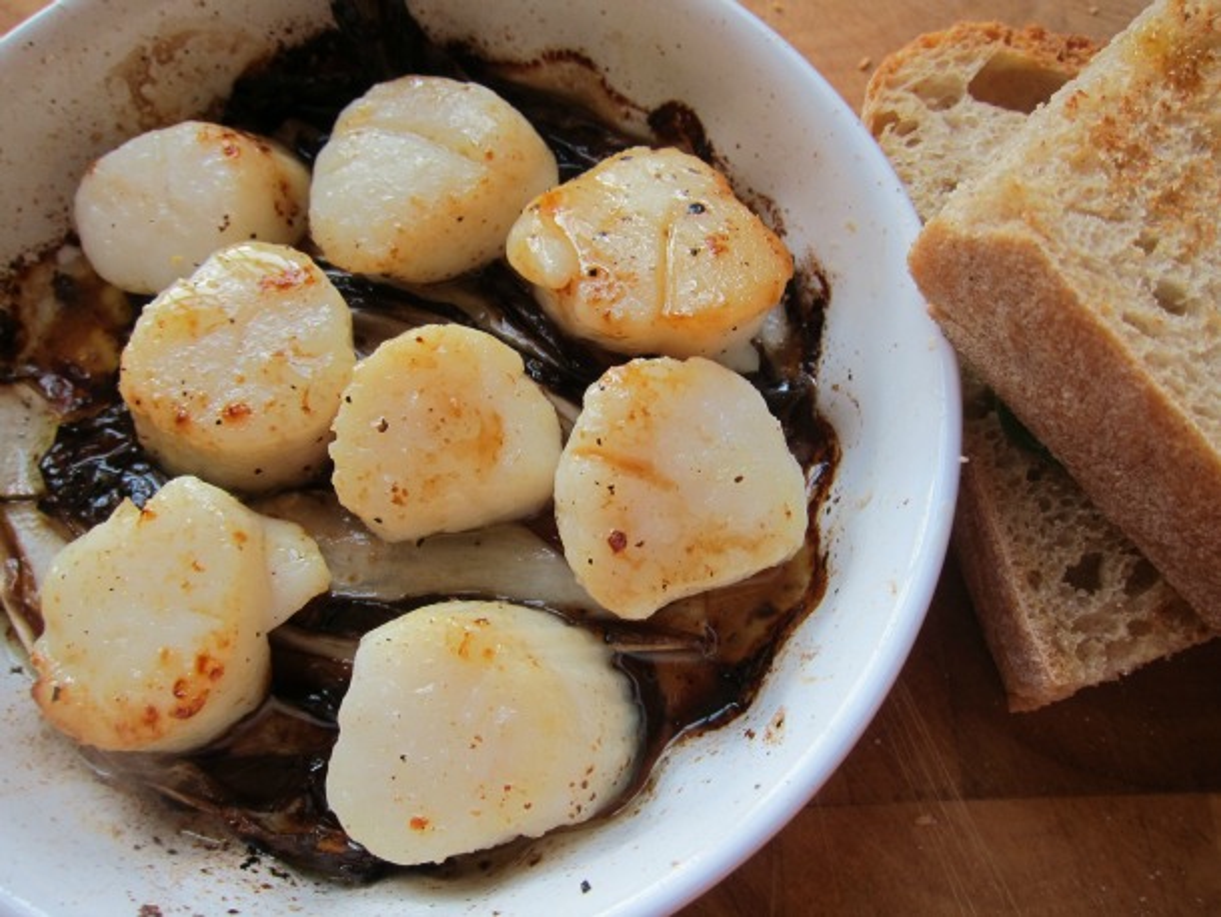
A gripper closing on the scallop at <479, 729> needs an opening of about 4.3 centimetres.
